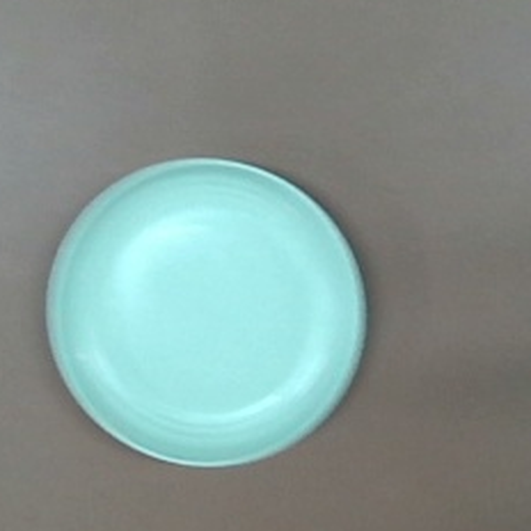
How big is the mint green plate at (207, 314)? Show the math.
Actual size ~ 20.5 cm
Opposite edges: (46, 312), (367, 312)
Size in pixels = 367 - 46 = 321 px
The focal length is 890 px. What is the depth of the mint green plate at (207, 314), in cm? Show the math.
Depth = focal length * actual size / size in pixels = 890 * 20.5 / 321 = 56.8 cm
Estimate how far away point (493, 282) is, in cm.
59.1
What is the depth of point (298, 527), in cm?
62.3
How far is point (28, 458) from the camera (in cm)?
61.4
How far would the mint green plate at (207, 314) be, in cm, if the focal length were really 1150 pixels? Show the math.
Depth = focal length * actual size / size in pixels = 1150 * 20.5 / 321 = 73.4 cm
